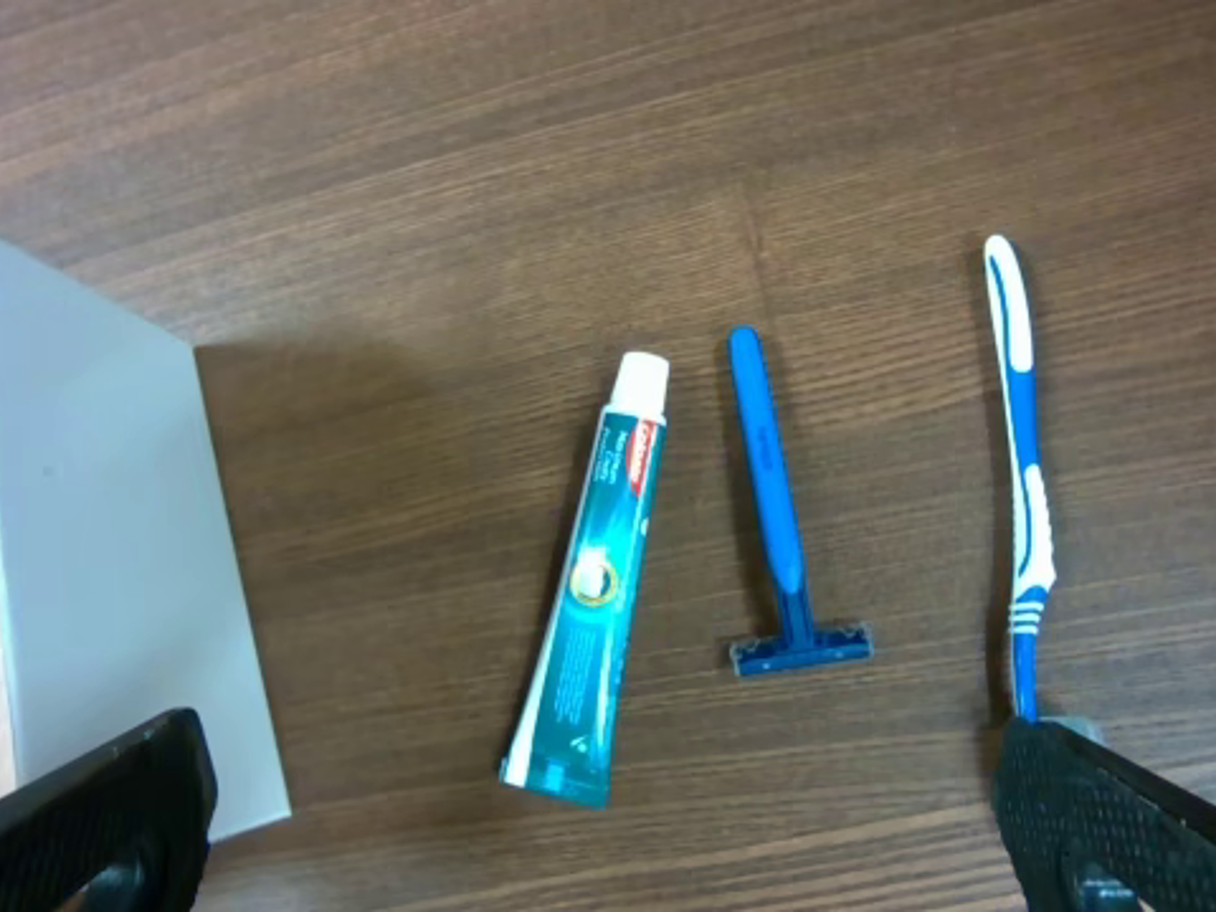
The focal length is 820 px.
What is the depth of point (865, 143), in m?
0.299
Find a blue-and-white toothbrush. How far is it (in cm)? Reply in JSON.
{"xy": [1004, 282], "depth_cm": 26.6}
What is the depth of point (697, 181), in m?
0.307
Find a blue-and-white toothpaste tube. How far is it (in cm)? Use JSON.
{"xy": [556, 763], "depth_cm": 25.6}
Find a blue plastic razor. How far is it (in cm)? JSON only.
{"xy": [809, 647], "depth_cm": 24.7}
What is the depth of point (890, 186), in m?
0.293
